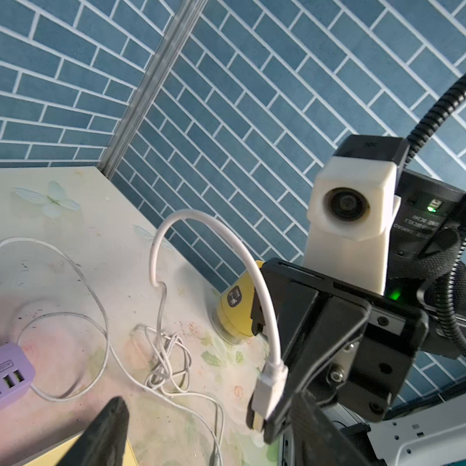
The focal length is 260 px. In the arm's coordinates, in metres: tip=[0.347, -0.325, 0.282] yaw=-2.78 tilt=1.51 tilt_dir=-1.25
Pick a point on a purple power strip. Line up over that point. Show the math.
Purple power strip: pixel (3, 363)
Spot straight below the gripper: below the image
Error right in the image ≈ -0.083 m
Error up in the image ≈ 0.116 m
Image right, in the arm's axes = (cos(yaw), sin(yaw)) = (cos(-2.78), sin(-2.78)) = (-0.935, -0.354)
Image up, in the arm's axes = (-sin(yaw), cos(yaw)) = (0.354, -0.935)
Move = error right × image right + error up × image up = -0.083 × (-0.935, -0.354) + 0.116 × (0.354, -0.935) = (0.119, -0.079) m
New position = tip + move = (0.347, -0.325) + (0.119, -0.079) = (0.466, -0.404) m
Length of the move = √(0.119² + (-0.079)²) = 0.143 m
Already lined up (within 0.02 m)? 0.143 ≥ 0.02, so no
